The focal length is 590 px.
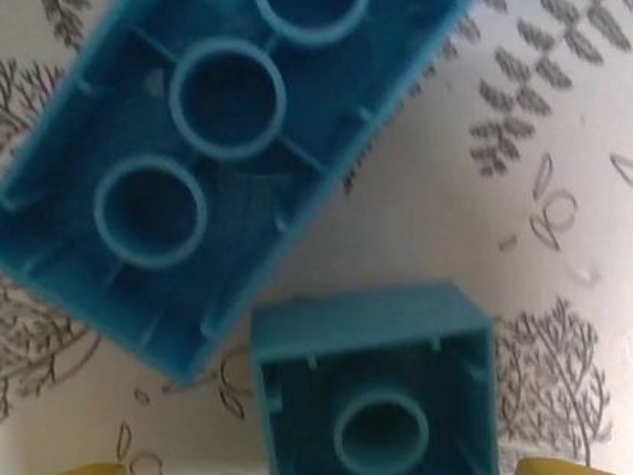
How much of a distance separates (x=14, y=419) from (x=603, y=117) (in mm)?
108

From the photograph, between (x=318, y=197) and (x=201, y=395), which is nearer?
(x=318, y=197)

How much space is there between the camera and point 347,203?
9.4 cm

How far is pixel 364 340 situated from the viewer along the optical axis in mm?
75

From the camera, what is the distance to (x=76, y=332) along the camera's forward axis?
0.095m

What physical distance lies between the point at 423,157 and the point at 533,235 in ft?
0.075

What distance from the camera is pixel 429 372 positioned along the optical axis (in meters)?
0.096

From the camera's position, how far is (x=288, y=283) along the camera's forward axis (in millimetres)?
96

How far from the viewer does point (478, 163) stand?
0.311 feet

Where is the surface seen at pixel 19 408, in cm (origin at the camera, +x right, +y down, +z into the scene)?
(-5.0, 2.9, 9.7)

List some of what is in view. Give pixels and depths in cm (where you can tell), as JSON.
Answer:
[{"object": "small blue lego", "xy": [375, 414]}, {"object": "longer blue lego", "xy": [232, 117], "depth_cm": 8.1}]

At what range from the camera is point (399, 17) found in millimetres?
86

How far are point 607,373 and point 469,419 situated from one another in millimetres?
36

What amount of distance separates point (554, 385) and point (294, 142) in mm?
63

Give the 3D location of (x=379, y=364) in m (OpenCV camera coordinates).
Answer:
(0.010, 0.020, 0.091)

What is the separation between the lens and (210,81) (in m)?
0.081
